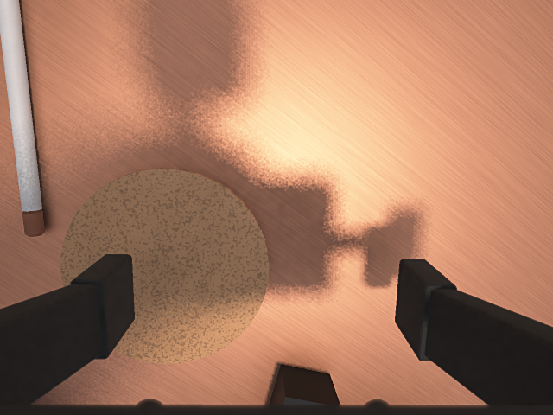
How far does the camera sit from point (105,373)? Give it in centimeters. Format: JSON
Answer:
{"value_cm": 18.6}
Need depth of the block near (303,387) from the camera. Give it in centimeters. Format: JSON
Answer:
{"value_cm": 17.8}
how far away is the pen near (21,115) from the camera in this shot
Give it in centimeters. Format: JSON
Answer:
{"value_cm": 15.7}
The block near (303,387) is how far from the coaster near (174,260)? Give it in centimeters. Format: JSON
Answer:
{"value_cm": 7.7}
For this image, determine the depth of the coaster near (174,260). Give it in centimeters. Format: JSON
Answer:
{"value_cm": 17.5}
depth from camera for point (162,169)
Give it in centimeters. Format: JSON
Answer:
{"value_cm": 16.7}
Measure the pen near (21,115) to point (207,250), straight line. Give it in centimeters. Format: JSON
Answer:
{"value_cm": 8.6}
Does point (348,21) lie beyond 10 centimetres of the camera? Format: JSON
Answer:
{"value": true}
